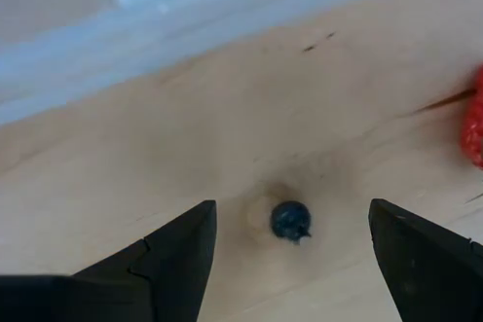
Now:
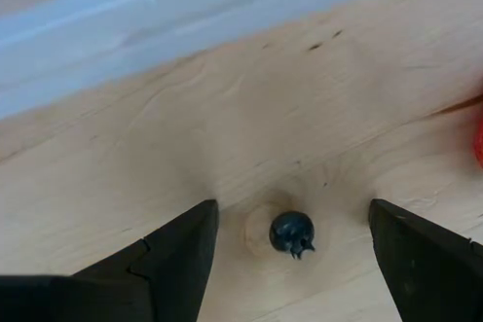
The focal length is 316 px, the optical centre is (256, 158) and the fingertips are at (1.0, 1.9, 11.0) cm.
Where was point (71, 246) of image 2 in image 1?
[89, 235]
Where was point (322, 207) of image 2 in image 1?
[319, 197]
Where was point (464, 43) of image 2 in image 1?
[450, 42]
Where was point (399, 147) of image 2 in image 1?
[391, 140]
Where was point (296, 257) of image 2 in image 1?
[294, 243]
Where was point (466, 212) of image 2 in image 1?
[456, 203]
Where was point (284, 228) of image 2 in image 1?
[283, 216]
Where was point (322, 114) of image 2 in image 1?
[318, 111]
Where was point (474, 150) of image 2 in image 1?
[460, 142]
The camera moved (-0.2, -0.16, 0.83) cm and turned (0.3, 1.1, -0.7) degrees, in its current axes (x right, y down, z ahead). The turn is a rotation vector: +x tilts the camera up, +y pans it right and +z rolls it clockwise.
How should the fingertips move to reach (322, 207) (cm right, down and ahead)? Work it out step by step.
Same point in image 1: (319, 197)
Lens distortion: small
Corrected for the turn = (319, 197) rotated by (-0.3, -1.1, 0.7) degrees = (312, 199)
Shift in x = 312 - 322 = -10 px
Pixels from centre = 312 - 256 = 56 px
Depth = (focal length * move right - pixels from centre * move ahead) / shift = (316 * (-0.2) - 56 * 0.83) / (-10) = (-63.2 - 46.48) / (-10) = -109.68 / (-10) = 11.0 cm
Right of the camera = (x - centre x) * depth / focal length = (322 - 256) * 11.0 / 316 = 2.3 cm
Down from the camera = (y - centre y) * depth / focal length = (207 - 158) * 11.0 / 316 = 1.7 cm
Offset = (right, down, depth) - fingertips = (2.3, 1.7, 11.0) - (1.0, 1.9, 11.0) = (1.3, -0.2, 0.0) cm
Would closing now pinch that exact spot? yes
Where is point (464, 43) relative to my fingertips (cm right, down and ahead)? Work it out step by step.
Same point in image 1: (450, 42)
Lens distortion: small
Corrected for the turn = (450, 42) rotated by (-0.3, -1.1, 0.7) degrees = (443, 48)
Shift in x = 443 - 464 = -21 px
Pixels from centre = 443 - 256 = 187 px
Depth = (focal length * move right - pixels from centre * move ahead) / shift = (316 * (-0.2) - 187 * 0.83) / (-21) = (-63.2 - 155.21) / (-21) = -218.41 / (-21) = 10.4 cm
Right of the camera ~ 7.0 cm
Down from the camera ~ -3.8 cm
Offset = (right, down, depth) - fingertips = (7.0, -3.8, 10.4) - (1.0, 1.9, 11.0) = (6.0, -5.7, -0.6) cm
Would closing now pinch that exact spot? no
